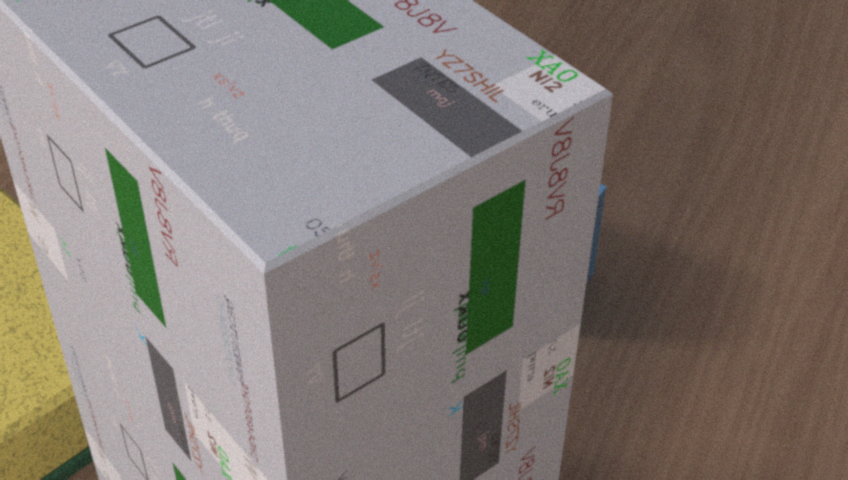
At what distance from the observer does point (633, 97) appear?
469 millimetres

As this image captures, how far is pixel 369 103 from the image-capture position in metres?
0.17

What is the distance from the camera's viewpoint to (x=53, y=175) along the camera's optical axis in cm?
21.1

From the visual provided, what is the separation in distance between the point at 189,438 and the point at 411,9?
0.274ft

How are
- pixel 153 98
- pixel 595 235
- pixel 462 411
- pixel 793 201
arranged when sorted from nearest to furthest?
pixel 153 98
pixel 462 411
pixel 595 235
pixel 793 201

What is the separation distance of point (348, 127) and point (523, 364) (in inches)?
2.28

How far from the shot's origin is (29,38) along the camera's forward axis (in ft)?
0.61

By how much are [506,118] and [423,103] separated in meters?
0.01

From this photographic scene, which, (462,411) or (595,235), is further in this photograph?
(595,235)

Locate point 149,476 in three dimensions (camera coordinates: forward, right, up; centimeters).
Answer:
(25.4, -5.7, -4.9)

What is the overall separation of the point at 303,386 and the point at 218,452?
0.04 metres

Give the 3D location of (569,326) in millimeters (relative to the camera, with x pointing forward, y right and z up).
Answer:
(209, 25, -15)

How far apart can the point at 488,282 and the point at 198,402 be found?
0.172ft

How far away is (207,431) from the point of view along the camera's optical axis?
20.3cm

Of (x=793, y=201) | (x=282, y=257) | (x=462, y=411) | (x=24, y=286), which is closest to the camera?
(x=282, y=257)

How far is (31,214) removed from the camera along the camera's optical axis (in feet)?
0.78

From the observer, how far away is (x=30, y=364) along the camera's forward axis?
32.7 cm

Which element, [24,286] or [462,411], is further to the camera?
[24,286]

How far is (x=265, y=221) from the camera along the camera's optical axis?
0.512 ft

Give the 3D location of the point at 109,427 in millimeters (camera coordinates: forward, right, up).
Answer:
(265, -68, -40)

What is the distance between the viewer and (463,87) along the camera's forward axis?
0.18 metres

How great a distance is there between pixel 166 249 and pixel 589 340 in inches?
8.68

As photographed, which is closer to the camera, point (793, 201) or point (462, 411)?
point (462, 411)
